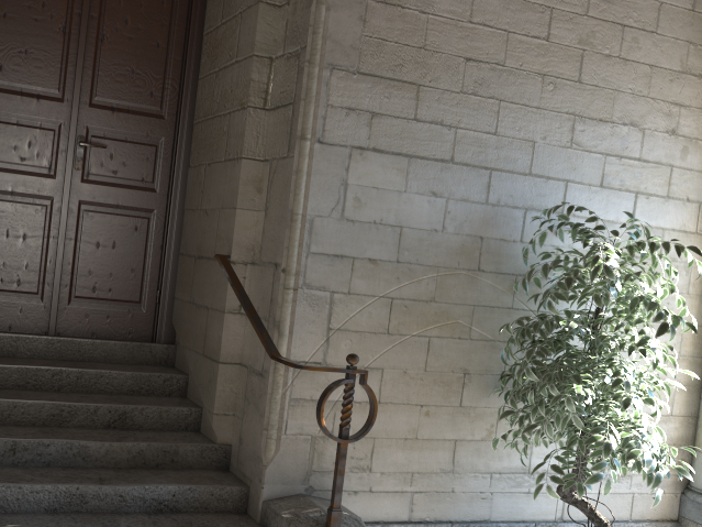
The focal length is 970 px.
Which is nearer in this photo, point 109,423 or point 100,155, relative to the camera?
point 109,423

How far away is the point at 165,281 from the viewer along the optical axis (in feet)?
14.8

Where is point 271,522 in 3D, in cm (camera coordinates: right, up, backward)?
(-28, -92, -343)

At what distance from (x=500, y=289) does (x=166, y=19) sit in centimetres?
198

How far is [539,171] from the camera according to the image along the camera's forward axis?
3969mm

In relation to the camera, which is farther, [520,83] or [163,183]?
[163,183]

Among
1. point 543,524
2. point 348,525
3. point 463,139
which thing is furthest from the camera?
point 543,524

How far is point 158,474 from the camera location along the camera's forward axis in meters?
3.64

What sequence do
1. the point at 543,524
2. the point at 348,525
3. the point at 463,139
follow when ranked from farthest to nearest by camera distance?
the point at 543,524, the point at 463,139, the point at 348,525

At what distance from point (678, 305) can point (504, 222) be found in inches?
28.7

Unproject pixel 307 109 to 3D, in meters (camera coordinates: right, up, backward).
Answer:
(-0.16, 0.56, -3.54)

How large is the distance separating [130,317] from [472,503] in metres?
1.77

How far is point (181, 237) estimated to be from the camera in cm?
453

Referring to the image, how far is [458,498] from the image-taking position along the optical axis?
12.8 feet

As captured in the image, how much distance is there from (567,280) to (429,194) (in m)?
0.65

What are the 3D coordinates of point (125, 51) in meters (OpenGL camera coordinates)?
(-1.02, 0.96, -4.42)

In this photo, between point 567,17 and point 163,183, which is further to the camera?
point 163,183

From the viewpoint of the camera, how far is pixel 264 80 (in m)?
3.86

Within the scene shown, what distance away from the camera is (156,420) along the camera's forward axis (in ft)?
13.1

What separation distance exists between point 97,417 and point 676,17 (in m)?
2.95

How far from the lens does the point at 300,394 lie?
3.58 m

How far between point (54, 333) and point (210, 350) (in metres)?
0.84

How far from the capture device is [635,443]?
11.0 feet
